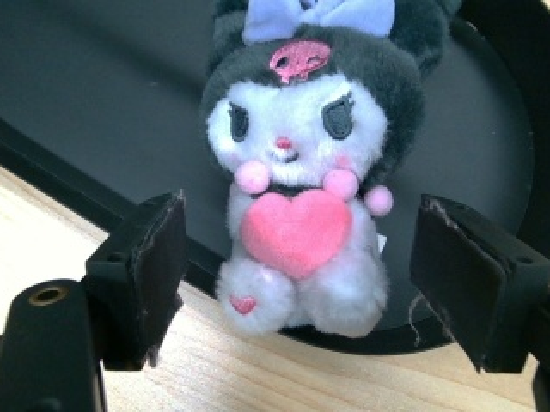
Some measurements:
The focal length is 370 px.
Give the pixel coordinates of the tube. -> The camera can't see the tube from here.
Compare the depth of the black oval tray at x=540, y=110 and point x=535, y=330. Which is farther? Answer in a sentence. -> Between the black oval tray at x=540, y=110 and point x=535, y=330, the one lying at greater depth is the black oval tray at x=540, y=110.
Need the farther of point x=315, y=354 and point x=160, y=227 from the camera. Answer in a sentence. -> Between point x=160, y=227 and point x=315, y=354, the one that lies farther from the camera is point x=315, y=354.
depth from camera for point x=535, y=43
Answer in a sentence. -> From the lens, point x=535, y=43 is about 14.2 cm away.
